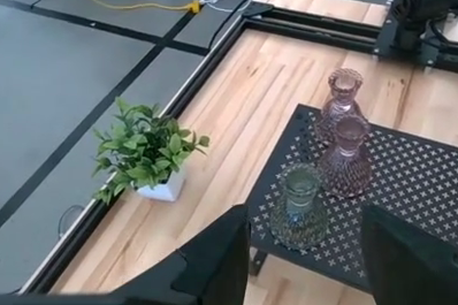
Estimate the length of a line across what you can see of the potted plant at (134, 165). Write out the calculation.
True size ~ 13.0 cm
Endpoints: (118, 193), (164, 116)
Size in the image = sqrt((164 - 118)**2 + (193 - 116)**2) = 90 px
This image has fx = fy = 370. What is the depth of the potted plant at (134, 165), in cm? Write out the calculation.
Depth = focal length * true size / size in the image = 370 * 13.0 / 90 = 53.4 cm
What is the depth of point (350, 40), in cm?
80.0
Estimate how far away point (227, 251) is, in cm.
7.4
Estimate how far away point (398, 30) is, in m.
0.745
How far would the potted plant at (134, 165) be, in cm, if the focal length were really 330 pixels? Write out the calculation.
Depth = focal length * true size / size in the image = 330 * 13.0 / 90 = 47.7 cm
